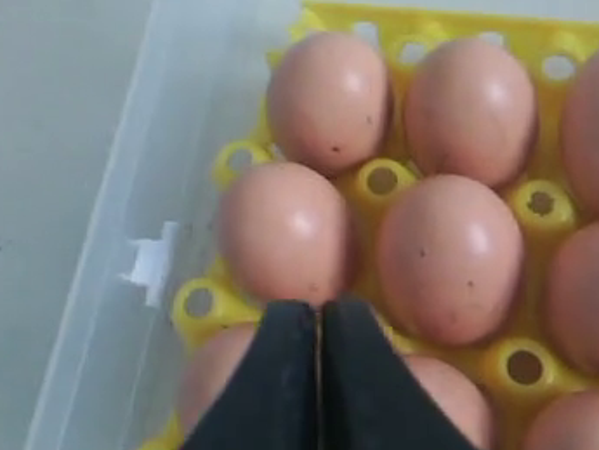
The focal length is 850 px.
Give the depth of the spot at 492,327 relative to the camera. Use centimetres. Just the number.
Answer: 23.9
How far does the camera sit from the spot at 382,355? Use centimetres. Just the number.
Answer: 10.0
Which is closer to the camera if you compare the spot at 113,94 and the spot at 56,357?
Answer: spot at 56,357
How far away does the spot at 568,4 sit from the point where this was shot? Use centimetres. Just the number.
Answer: 32.9
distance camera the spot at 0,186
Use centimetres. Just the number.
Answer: 34.7
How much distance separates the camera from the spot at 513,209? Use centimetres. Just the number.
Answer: 25.2
